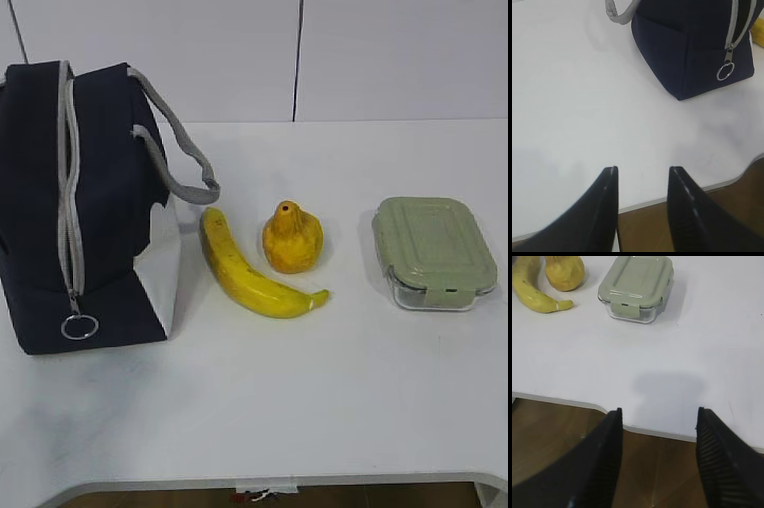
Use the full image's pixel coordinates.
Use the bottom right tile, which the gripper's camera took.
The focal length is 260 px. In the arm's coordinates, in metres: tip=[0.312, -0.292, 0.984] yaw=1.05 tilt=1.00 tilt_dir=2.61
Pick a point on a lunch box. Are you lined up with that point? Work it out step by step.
Lunch box: at (635, 288)
Where the gripper would land if it went straight down: (652, 491)
Error right in the image ≈ -0.026 m
Error up in the image ≈ 0.271 m
Image right, in the arm's axes = (cos(yaw), sin(yaw)) = (cos(1.05), sin(1.05)) = (0.498, 0.867)
Image up, in the arm's axes = (-sin(yaw), cos(yaw)) = (-0.867, 0.498)
Move = error right * image right + error up * image up = -0.026 * (0.498, 0.867) + 0.271 * (-0.867, 0.498) = (-0.248, 0.112) m
Target = tip + move = (0.312, -0.292) + (-0.248, 0.112) = (0.064, -0.180) m
Distance to move = sqrt((-0.248)^2 + 0.112^2) = 0.272 m
Lined up (within 0.02 m)? 0.272 >= 0.02, so no
